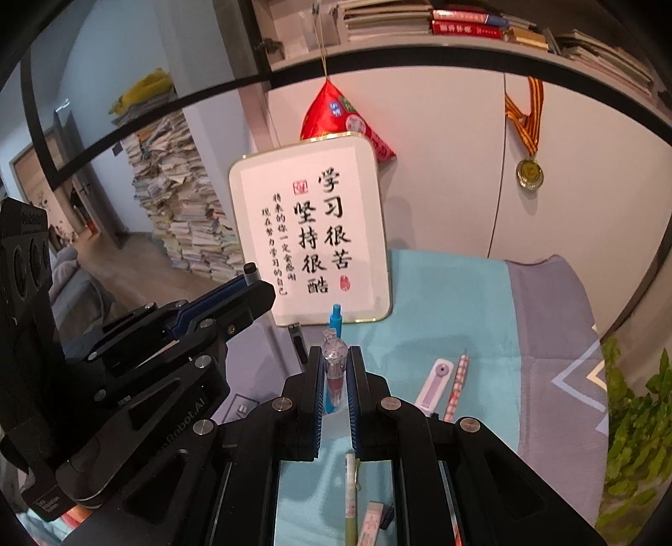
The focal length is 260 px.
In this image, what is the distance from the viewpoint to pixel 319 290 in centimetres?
33.8

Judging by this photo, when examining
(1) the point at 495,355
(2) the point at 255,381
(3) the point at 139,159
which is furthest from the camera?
(3) the point at 139,159

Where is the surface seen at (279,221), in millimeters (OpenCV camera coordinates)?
(-67, -82, 312)

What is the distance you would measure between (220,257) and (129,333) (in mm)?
1144

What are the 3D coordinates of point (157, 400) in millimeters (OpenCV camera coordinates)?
(-63, 41, 70)

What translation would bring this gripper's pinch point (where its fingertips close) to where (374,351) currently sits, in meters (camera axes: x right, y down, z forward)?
(0.050, 0.045, 0.185)

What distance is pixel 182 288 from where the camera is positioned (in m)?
1.367

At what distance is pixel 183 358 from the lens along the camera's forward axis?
88 mm

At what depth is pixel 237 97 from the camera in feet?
1.427

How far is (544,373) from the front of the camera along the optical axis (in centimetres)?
22.9

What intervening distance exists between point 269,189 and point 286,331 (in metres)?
0.195

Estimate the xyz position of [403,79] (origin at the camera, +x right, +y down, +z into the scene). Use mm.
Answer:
(129, -385, 354)

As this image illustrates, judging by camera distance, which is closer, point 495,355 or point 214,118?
point 495,355

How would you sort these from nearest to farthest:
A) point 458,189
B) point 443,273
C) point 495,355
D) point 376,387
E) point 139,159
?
point 376,387
point 495,355
point 443,273
point 458,189
point 139,159

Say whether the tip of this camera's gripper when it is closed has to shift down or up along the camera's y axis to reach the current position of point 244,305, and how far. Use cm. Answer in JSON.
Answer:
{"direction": "up", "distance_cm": 2.7}

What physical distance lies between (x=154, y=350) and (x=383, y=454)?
12.6 cm

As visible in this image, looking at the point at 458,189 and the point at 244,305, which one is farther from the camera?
the point at 458,189

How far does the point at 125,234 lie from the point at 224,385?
3528mm

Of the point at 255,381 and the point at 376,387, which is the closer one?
the point at 376,387

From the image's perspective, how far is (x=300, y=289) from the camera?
0.342m

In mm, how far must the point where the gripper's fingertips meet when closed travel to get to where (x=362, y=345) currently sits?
202

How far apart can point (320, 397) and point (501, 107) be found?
529 millimetres

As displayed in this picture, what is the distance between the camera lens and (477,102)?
0.328 metres

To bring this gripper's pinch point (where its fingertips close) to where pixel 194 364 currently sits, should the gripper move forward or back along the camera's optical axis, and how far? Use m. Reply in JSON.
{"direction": "back", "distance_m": 0.046}

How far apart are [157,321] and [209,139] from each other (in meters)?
0.642

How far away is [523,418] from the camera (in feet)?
0.671

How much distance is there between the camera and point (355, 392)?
0.088 metres
